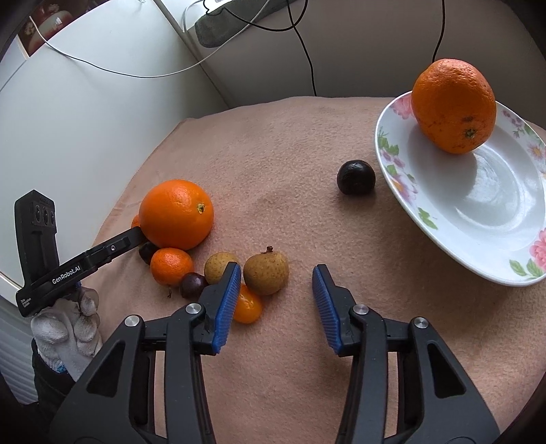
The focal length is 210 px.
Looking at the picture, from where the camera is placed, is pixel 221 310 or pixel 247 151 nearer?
pixel 221 310

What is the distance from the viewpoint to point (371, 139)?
0.164 m

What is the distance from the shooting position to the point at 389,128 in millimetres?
127

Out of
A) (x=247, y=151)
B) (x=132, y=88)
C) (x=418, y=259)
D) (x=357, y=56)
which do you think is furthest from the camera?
(x=132, y=88)

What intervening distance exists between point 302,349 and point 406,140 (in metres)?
0.157

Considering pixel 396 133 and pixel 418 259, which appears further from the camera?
pixel 396 133

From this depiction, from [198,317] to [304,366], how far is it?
0.069 m

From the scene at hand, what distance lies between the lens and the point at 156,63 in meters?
0.311

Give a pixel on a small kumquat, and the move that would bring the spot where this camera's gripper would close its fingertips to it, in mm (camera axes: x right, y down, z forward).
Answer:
(247, 304), offset (-17, 16, -14)

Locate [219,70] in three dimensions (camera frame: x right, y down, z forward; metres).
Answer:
(-0.129, -0.345, 0.401)

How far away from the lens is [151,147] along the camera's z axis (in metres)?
0.365

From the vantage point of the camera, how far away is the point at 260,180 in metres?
0.193

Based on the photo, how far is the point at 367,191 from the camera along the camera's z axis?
134mm

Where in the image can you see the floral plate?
(478, 212)

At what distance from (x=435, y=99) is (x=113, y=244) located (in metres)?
0.283

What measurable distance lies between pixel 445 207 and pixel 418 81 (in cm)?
8.8

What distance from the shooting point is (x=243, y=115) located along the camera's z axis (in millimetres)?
284

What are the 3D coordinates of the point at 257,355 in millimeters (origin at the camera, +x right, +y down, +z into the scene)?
(-10, 85, 108)

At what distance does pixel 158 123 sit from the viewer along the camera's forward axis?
36.5 centimetres
